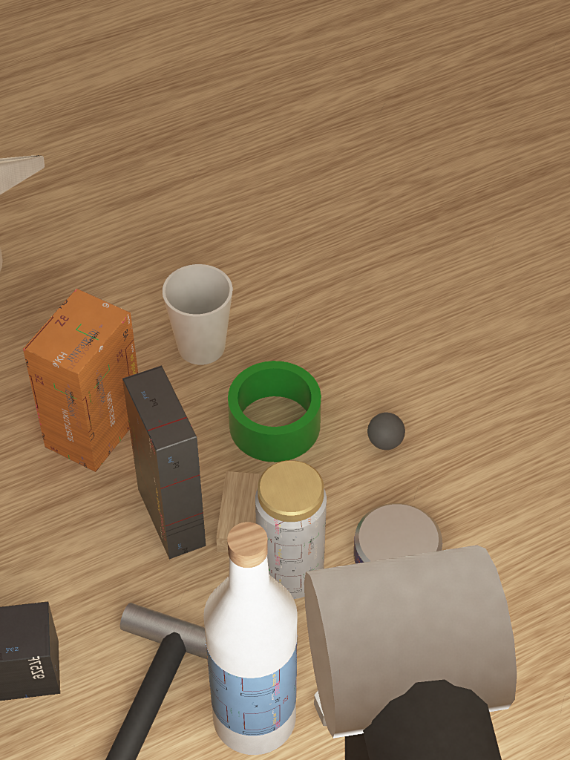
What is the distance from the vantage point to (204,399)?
1540 mm

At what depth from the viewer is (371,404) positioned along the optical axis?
1535mm

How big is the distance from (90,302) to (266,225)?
352 millimetres

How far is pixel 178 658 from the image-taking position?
132.8cm

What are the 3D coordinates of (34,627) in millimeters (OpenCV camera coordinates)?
(-223, 221, 1286)

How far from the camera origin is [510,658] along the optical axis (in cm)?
69.5

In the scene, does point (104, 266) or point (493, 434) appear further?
point (104, 266)

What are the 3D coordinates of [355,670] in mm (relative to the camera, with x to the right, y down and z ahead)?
(34, 138, 685)

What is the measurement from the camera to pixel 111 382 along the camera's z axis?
1.43 metres

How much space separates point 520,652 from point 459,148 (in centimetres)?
69.2

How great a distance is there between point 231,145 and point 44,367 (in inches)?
20.54

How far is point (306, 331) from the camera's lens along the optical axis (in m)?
1.60

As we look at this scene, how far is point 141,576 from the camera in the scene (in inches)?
55.31

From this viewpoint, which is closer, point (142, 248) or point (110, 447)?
point (110, 447)

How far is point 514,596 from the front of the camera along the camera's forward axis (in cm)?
139.1

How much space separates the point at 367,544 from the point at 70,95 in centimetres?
78.0

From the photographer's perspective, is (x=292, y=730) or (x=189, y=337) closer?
(x=292, y=730)
